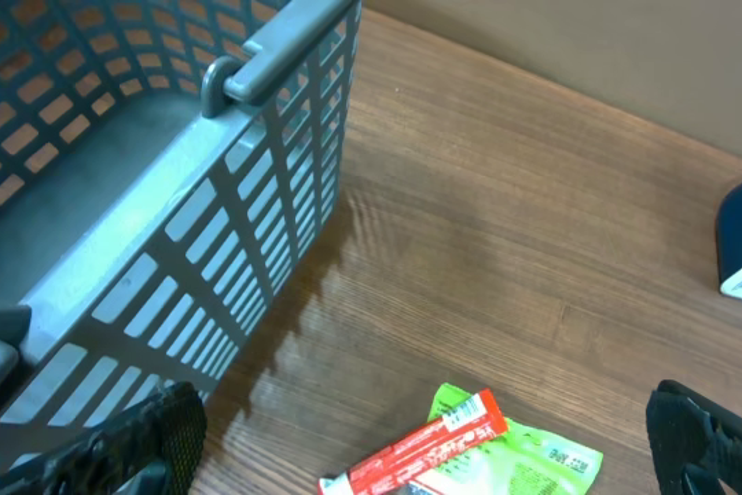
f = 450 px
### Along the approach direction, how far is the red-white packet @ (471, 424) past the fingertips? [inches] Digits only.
6.8

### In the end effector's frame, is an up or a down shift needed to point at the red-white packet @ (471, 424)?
down

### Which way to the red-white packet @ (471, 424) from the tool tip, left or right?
right

